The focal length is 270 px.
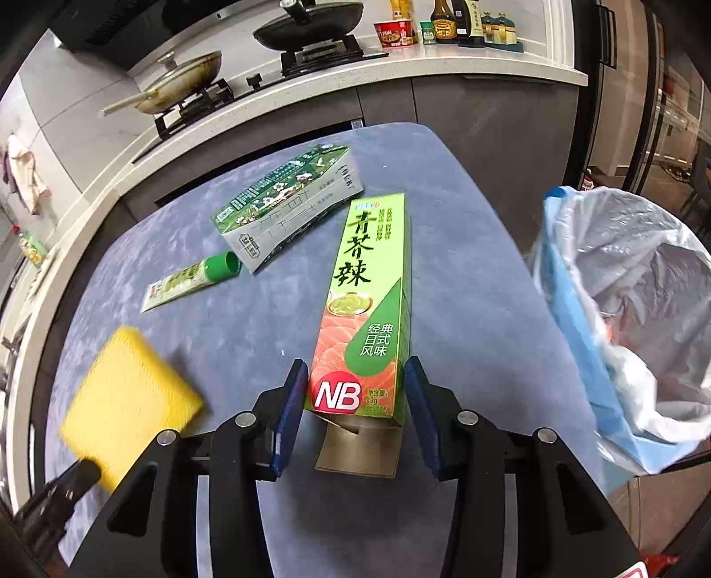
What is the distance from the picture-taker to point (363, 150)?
0.29 m

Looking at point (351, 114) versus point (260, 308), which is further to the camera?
point (351, 114)

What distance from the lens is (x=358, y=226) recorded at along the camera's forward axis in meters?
0.17

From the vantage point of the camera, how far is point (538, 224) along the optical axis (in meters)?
0.82

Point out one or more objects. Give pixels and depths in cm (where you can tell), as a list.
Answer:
- trash bag (632, 321)
- green-capped tube (191, 280): 20.8 cm
- light green wasabi box (369, 303): 13.1 cm

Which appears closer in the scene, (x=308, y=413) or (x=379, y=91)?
(x=308, y=413)

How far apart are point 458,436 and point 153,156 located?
2.471 ft

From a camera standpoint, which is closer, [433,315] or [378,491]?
[378,491]

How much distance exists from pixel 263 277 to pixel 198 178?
552 mm

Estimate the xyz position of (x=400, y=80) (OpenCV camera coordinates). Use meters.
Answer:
(0.090, -0.456, 0.436)

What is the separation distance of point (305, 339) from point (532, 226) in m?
0.98

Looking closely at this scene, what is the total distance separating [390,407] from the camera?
0.10 metres

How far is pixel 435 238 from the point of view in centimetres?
18.9

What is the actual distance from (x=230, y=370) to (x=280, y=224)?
0.364ft

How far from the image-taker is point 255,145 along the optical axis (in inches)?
20.66

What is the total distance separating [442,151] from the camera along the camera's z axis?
0.26 m

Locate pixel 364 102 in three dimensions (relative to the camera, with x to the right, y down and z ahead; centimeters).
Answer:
(1.6, -41.8, 47.9)

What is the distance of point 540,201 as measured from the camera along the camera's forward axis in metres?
0.73
